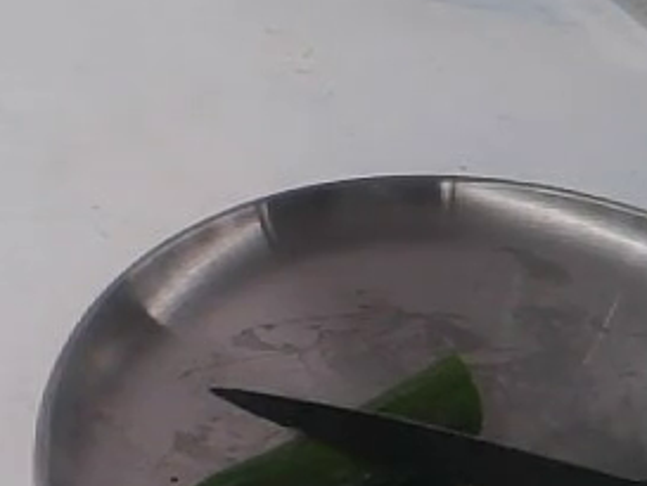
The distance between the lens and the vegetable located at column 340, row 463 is thirty-one centimetres.
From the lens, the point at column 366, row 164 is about forty-six centimetres away.
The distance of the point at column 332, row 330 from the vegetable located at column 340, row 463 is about six centimetres.
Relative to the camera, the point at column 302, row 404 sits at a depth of thirty-two centimetres.
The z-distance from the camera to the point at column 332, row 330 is thirty-six centimetres.
